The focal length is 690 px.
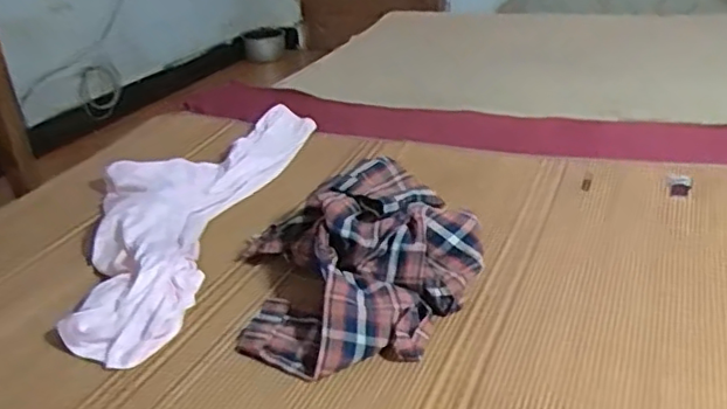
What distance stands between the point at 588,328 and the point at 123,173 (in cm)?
80.9

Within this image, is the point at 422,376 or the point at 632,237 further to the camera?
the point at 632,237

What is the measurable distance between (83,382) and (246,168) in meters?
0.555

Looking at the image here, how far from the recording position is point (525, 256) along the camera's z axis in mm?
972

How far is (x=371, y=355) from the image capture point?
78.4 cm

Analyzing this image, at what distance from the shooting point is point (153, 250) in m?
0.937

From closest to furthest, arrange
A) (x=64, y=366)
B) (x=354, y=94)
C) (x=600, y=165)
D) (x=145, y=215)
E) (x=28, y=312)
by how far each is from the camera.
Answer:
(x=64, y=366) < (x=28, y=312) < (x=145, y=215) < (x=600, y=165) < (x=354, y=94)

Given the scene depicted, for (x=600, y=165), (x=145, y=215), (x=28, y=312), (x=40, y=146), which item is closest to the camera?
(x=28, y=312)

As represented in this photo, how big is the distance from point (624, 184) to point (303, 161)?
56.0 centimetres

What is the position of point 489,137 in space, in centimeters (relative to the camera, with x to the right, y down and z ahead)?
(26.7, -14.3, 146.8)

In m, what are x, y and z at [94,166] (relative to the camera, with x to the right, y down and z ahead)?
(-0.505, -0.071, 1.295)

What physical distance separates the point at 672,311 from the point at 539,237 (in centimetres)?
22.2

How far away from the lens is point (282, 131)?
1366 mm

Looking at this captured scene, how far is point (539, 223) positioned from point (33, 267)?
30.39 inches

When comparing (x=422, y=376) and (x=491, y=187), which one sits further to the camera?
(x=491, y=187)

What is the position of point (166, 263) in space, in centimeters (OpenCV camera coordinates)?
(-25.9, 7.8, 90.7)

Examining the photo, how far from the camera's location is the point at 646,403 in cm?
70.7

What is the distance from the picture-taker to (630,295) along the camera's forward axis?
889mm

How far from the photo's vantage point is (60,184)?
128.4cm

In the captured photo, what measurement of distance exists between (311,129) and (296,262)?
0.476 metres

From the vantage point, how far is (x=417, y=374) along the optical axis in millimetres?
759

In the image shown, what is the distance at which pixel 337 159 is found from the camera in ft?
4.201

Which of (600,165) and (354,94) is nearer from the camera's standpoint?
(600,165)
